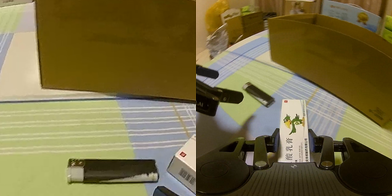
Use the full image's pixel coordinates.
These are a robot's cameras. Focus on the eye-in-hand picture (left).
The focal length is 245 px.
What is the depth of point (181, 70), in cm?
24.6
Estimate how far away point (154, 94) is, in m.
0.279
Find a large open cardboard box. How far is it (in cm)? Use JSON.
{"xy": [162, 51], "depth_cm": 23.2}
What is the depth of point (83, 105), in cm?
27.2
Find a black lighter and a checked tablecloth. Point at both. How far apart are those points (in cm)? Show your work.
Black lighter: pixel (113, 171), depth ≈ 20.6 cm
Checked tablecloth: pixel (14, 134), depth ≈ 24.0 cm
Difference across the image ≈ 9.8 cm
Depth difference = 24.0 − 20.6 = 3.4 cm
Distance = √(difference across the image² + depth difference²) = √(9.8² + 3.4²) = 10.4 cm
